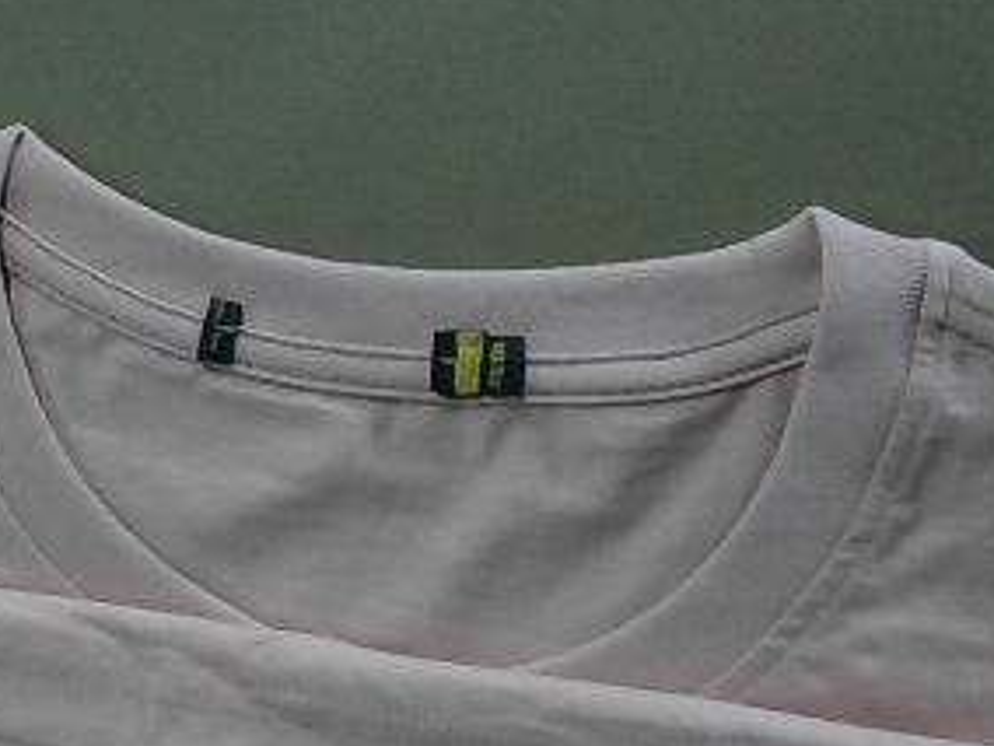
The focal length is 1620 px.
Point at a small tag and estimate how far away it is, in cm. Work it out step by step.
Location: (470, 365)
Endpoints: (432, 364), (523, 364)
Size in the image = 523 - 432 = 91 px
Real size ~ 1.7 cm
Depth = focal length * real size / size in the image = 1620 * 1.7 / 91 = 30.3 cm
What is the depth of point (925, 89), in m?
0.275
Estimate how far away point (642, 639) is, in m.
0.289
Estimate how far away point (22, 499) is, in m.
0.323
